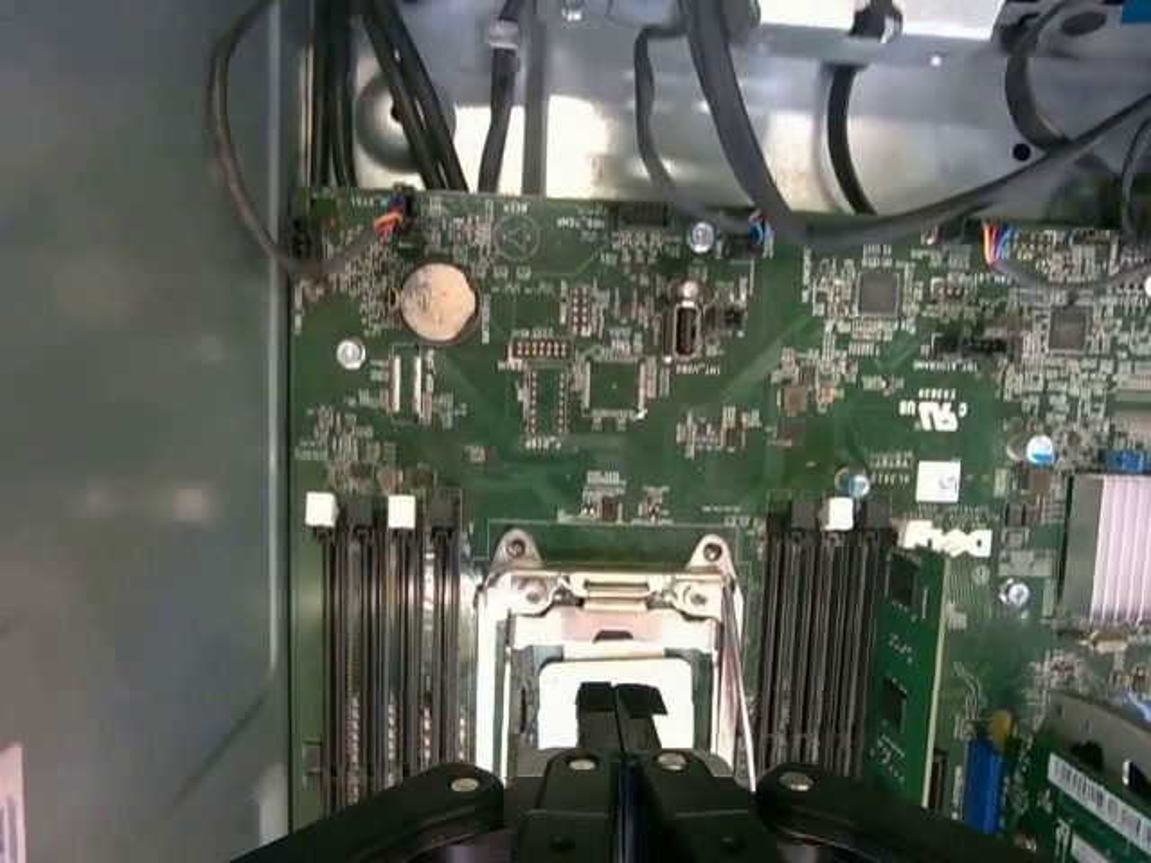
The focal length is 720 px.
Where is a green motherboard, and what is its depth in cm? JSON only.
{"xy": [605, 378], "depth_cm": 20.0}
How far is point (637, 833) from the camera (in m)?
0.109
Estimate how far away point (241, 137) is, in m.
0.162
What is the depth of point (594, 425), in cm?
20.1
